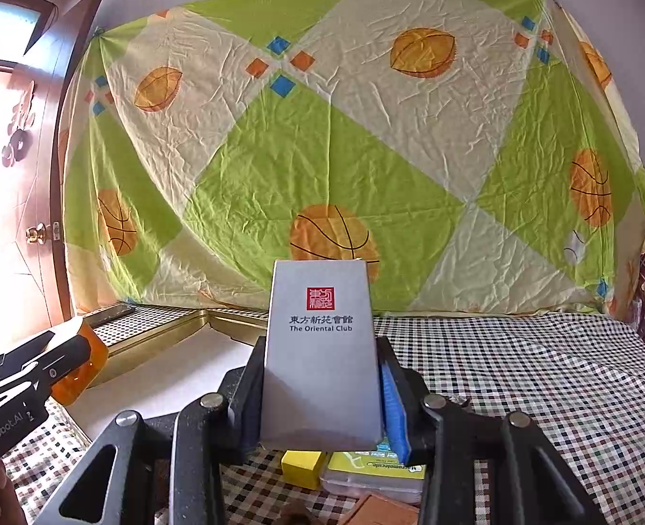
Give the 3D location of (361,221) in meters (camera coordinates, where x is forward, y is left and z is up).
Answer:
(0.486, -0.065, 0.069)

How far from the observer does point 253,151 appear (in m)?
0.49

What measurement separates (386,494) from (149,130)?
2.345 feet

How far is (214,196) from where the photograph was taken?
1.695 ft

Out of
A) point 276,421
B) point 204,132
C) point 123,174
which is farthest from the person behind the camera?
point 123,174

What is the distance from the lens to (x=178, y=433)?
0.192 ft

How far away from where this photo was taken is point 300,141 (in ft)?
1.57

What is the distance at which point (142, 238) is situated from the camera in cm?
57.0

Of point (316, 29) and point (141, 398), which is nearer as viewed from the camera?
point (141, 398)

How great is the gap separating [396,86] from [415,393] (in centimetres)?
51.2

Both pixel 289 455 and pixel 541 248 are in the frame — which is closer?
pixel 289 455

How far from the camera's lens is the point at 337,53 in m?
0.44

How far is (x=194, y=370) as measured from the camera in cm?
33.0

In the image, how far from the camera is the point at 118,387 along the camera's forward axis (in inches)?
10.47

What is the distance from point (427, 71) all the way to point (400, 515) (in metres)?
0.60

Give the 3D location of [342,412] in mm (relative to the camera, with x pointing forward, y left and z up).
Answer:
(86, -6, -49)

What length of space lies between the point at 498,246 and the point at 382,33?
452 mm

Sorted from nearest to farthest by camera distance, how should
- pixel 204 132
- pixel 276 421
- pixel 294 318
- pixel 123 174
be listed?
pixel 276 421
pixel 294 318
pixel 204 132
pixel 123 174

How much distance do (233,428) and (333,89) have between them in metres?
0.53

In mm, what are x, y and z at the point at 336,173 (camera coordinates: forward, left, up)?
(479, -24, 150)

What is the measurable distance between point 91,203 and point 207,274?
15.86 inches

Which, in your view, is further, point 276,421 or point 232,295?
point 232,295

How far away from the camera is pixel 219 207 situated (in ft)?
1.70
